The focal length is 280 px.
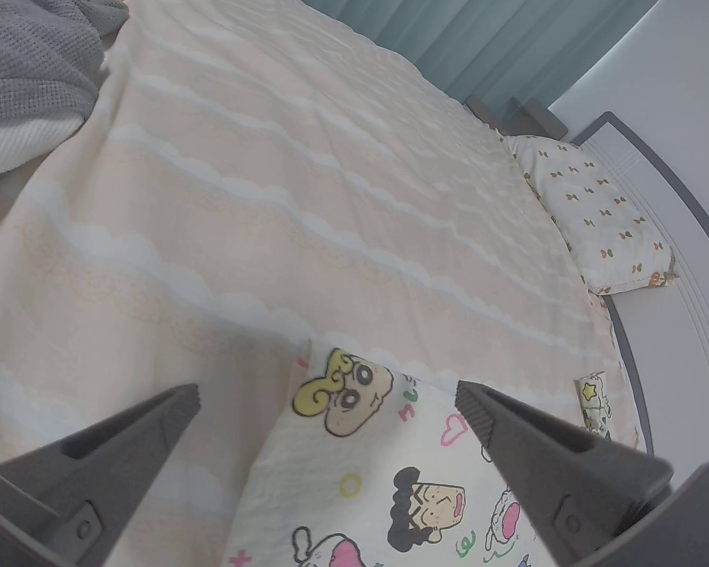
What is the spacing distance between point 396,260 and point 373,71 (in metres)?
0.49

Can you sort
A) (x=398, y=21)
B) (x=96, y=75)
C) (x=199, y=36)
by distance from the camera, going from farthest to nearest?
1. (x=398, y=21)
2. (x=199, y=36)
3. (x=96, y=75)

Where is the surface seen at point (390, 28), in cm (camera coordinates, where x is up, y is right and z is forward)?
(101.7, 17.5, 83.9)

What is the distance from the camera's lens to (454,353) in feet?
0.64

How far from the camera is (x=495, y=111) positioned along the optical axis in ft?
4.02

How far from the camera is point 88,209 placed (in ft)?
0.31

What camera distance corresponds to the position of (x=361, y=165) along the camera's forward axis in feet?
0.80

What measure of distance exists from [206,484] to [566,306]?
21.31 inches

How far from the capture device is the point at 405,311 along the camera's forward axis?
0.19 metres

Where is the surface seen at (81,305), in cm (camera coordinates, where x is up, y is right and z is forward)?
(-1.2, -10.8, 8.0)

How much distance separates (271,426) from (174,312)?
6.2 cm

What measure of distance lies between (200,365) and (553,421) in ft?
0.39

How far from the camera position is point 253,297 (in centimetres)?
12.7

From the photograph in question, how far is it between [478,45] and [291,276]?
1404 mm

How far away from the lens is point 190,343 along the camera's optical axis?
0.330 feet

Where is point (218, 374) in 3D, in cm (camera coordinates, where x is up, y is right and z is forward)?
(-3.8, -5.4, 10.2)

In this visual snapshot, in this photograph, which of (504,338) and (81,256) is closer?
(81,256)

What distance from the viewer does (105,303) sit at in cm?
8.6

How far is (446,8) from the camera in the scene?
29.96 inches

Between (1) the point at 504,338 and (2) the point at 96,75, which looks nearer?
(2) the point at 96,75

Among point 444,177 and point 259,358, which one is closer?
point 259,358

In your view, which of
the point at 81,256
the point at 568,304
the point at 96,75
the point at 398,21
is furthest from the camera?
the point at 398,21

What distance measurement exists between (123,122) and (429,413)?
25.6 centimetres
